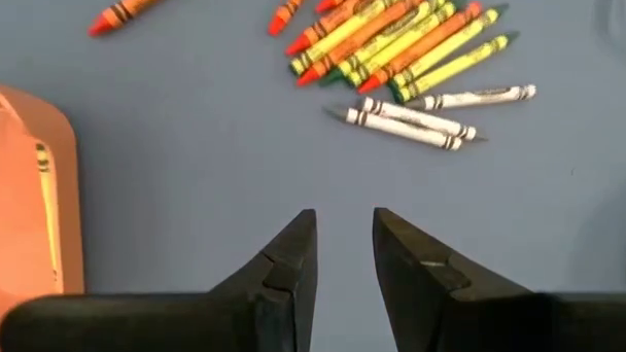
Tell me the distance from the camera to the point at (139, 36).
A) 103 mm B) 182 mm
B)

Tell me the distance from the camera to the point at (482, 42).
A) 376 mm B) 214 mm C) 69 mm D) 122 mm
B)

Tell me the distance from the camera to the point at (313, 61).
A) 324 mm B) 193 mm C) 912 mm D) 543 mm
B)

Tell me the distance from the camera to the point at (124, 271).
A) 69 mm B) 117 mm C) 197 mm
C)

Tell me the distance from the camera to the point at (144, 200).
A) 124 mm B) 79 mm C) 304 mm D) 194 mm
D)

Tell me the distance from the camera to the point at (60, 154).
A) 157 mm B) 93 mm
A)

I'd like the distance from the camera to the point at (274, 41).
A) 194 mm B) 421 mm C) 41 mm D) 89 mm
A)

